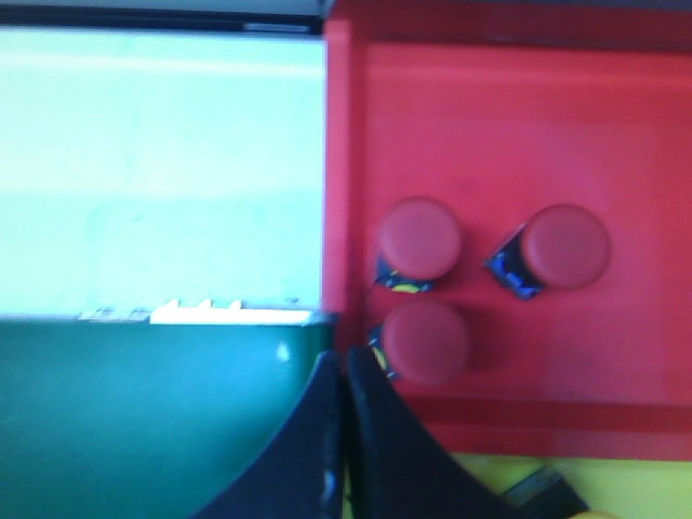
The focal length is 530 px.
**Question:** How far is the spot at column 142, row 423 from me, looking through this camera? I need it in mm.
**Answer:** 225 millimeters.

**Question:** I want to know how far the spot at column 527, row 438 is from the camera. I need it in mm.
**Answer:** 266 millimeters.

**Question:** In this picture, how far from the camera is the spot at column 355, row 108? I need it in mm.
**Answer:** 300 millimeters.

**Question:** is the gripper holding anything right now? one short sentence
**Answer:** No, the dark gripper looks closed with nothing visible in its grasp.

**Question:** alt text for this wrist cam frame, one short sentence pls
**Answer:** A dark gripper above colored trays, with round-topped red objects in the red one.

**Question:** How much distance separates the camera from the red tray at column 519, row 130? I need it in mm.
**Answer:** 320 millimeters.

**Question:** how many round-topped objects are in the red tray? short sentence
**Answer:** There are three round-topped objects in the red tray.

